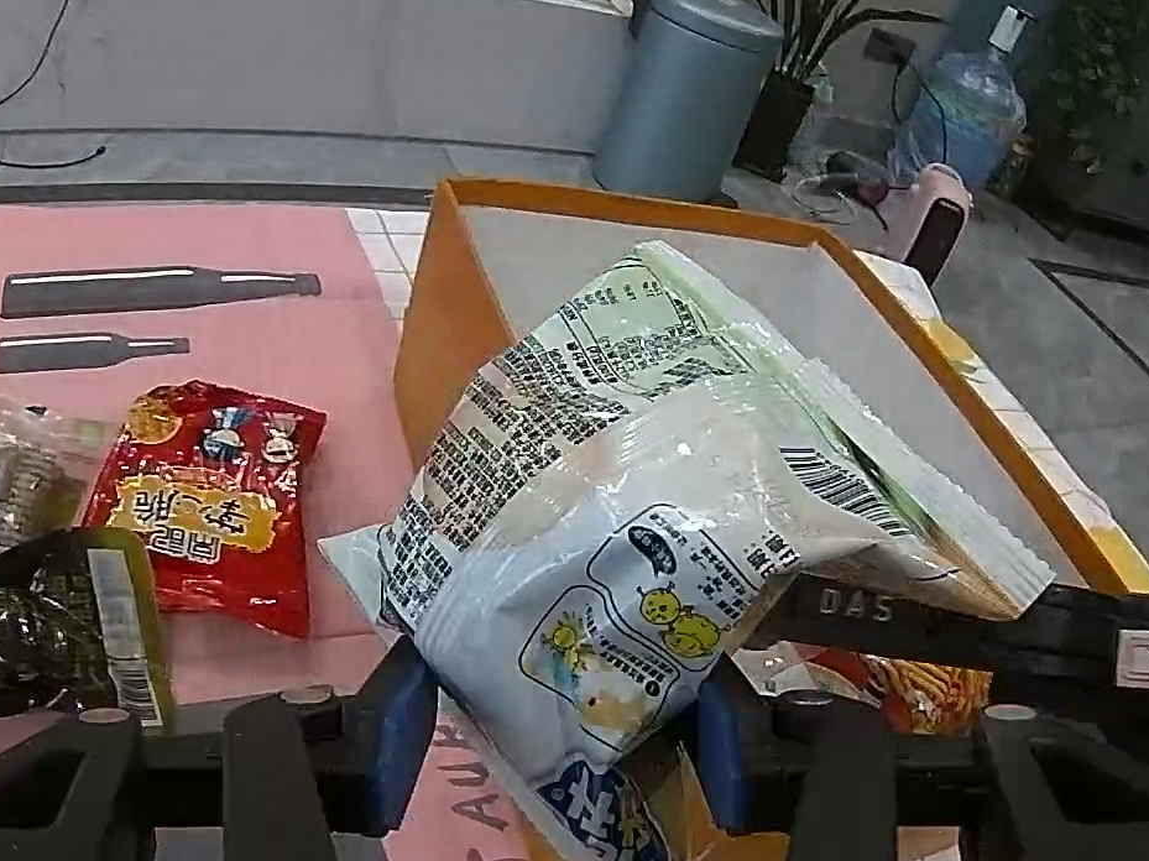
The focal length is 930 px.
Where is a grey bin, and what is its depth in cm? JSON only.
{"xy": [693, 90], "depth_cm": 148.5}
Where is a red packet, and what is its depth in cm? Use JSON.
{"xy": [217, 505], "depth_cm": 32.4}
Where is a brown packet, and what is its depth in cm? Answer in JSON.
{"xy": [12, 480], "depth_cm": 28.4}
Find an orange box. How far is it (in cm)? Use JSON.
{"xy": [439, 307], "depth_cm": 36.6}
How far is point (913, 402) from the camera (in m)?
0.40
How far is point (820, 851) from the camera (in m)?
0.07
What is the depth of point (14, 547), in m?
0.27
